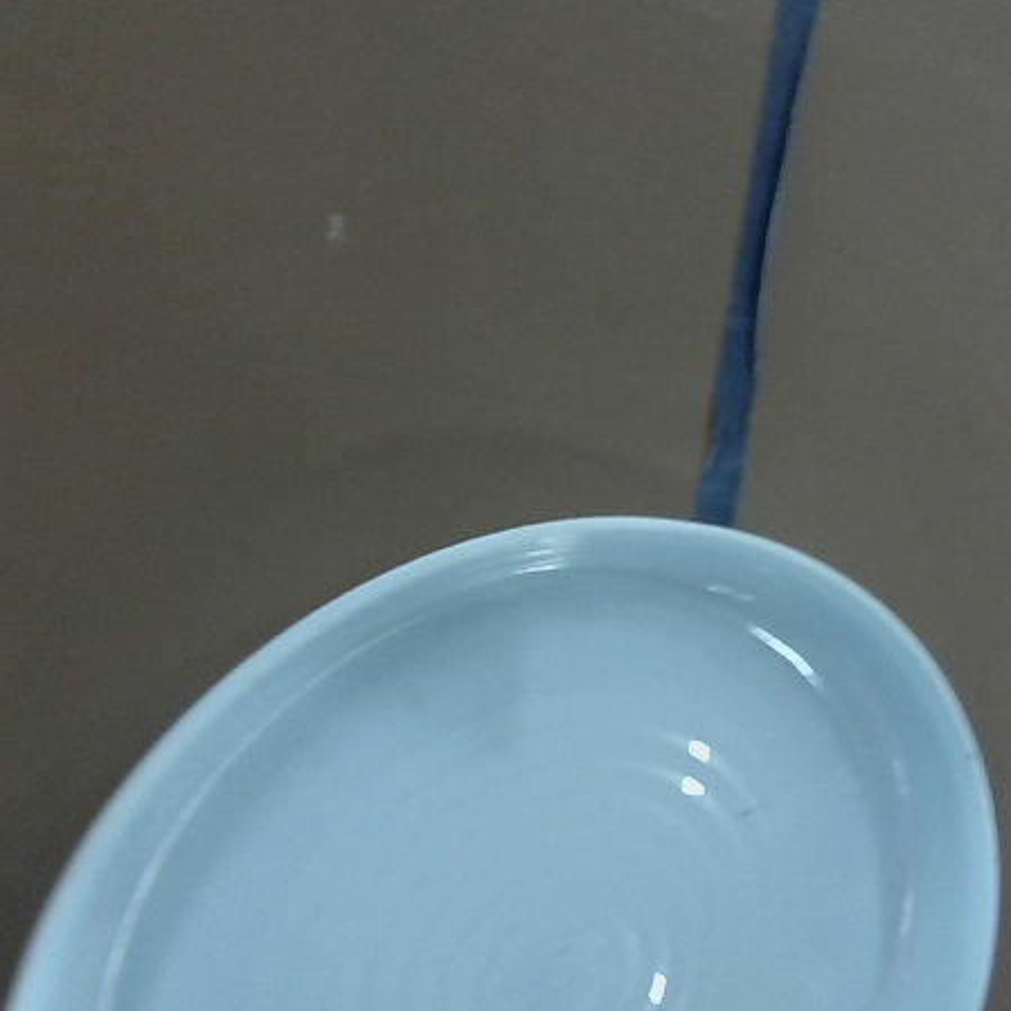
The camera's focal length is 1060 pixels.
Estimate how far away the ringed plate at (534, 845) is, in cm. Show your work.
Physical size ≈ 16.5 cm
Edge pixels: (127, 782), (987, 782)
Size in the image = 987 − 127 = 860 px
Distance from the camera = focal length × physical size ÷ size in the image = 1060 × 16.5 ÷ 860 = 20.3 cm
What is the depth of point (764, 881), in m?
0.22
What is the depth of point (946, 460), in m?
0.24
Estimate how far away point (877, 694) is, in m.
0.22
